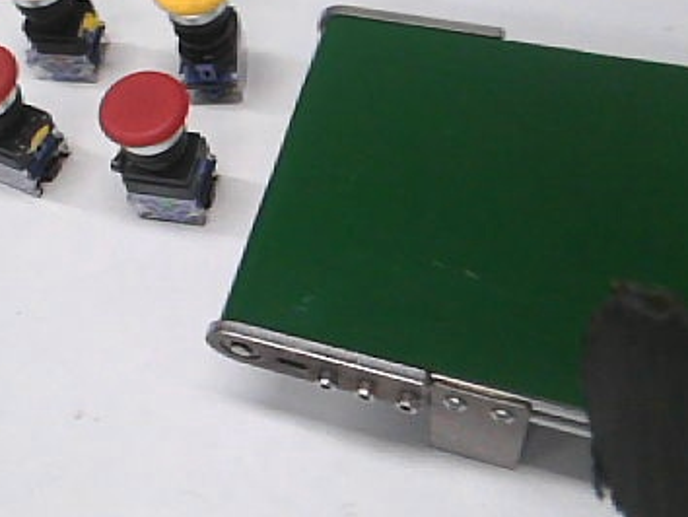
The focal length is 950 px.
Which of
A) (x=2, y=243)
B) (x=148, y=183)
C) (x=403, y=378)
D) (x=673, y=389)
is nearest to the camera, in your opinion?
(x=673, y=389)

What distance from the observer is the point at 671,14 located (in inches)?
18.84

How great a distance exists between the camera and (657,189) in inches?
14.11

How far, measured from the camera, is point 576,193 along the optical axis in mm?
360

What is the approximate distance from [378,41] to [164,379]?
0.556 feet

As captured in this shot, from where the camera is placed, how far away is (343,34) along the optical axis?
0.400 metres

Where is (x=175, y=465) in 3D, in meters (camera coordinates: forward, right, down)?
(0.394, -0.068, 0.082)

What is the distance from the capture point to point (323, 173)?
0.369m

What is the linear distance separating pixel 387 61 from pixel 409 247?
8.7 centimetres

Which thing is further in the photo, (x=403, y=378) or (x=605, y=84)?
(x=605, y=84)

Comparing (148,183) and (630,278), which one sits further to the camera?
(148,183)

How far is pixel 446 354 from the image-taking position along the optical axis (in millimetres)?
334

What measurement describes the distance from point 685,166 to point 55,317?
0.269 m

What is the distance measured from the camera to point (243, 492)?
38.7cm

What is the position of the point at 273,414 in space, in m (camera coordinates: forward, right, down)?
(0.401, -0.029, 0.063)

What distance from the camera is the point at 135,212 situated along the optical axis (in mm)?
447

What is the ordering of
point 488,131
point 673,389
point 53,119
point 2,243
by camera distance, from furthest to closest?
point 53,119, point 2,243, point 488,131, point 673,389

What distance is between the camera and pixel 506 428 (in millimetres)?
345

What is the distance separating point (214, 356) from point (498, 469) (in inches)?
4.85

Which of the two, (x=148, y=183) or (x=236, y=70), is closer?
(x=148, y=183)

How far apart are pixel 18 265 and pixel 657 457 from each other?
0.379m

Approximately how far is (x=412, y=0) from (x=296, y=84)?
0.080 metres

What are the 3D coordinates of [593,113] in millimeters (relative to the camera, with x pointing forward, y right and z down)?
(375, 97, -57)
